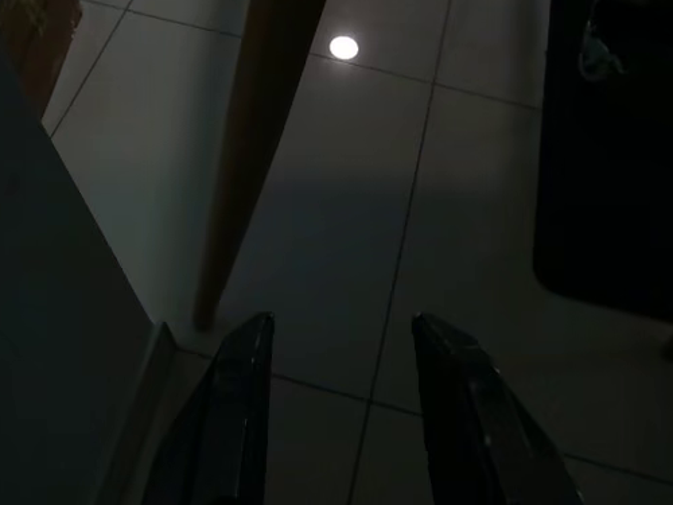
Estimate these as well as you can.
Tell me the distance between the spot at x=308, y=400 and the spot at x=456, y=96. Answer in centimetres. Best guess: 60.9 cm.
Tell me the distance between the spot at x=400, y=216 and the spot at x=290, y=384. Answer in centimetres. Best guess: 32.4 cm.
Tell me the distance between the spot at x=191, y=334 and the spot at x=479, y=410. Answer in centimetres. Best guess: 71.4 cm.
Along the viewing direction, how far away is the spot at x=456, y=96, in centimetres? It's roughly 99.7 cm from the lens.
whats closer to the camera the spot at x=191, y=334 or the spot at x=479, y=410 Looks like the spot at x=479, y=410.
depth of the spot at x=400, y=216
Answer in centimetres. Around 87.8 cm.
